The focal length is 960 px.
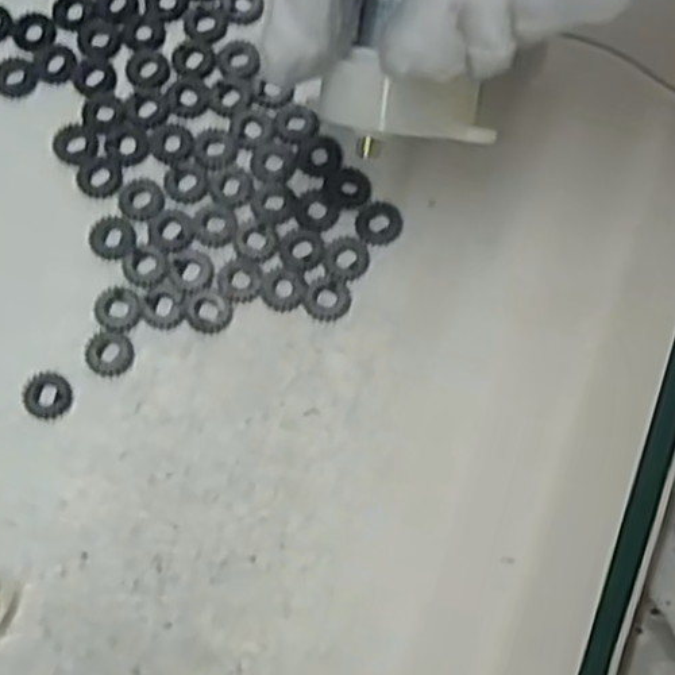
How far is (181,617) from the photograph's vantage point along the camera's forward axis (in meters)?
0.196

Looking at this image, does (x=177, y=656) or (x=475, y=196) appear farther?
(x=475, y=196)

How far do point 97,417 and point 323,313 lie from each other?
55 mm

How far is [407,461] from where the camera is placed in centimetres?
20.7

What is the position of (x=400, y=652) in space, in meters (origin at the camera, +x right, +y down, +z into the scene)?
(0.013, 0.065, 0.193)

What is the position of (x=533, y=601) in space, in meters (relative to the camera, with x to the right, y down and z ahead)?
(0.041, 0.056, 0.199)

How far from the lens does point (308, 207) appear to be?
0.743 ft

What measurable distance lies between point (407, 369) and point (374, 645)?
0.061 metres

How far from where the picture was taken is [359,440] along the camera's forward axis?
208 millimetres

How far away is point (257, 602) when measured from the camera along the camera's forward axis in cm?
19.5

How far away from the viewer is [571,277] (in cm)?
22.8

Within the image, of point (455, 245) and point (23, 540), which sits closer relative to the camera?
point (23, 540)

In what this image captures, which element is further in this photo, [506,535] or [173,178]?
[173,178]

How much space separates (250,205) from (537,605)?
11.0cm

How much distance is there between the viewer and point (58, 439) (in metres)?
0.207

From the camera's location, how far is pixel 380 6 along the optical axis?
0.626ft

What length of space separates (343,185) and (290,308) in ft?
0.105

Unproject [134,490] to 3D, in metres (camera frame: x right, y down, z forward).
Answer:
(-0.044, 0.034, 0.205)

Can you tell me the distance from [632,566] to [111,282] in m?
0.132

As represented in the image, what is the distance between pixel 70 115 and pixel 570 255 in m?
0.123

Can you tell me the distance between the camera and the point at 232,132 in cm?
23.1
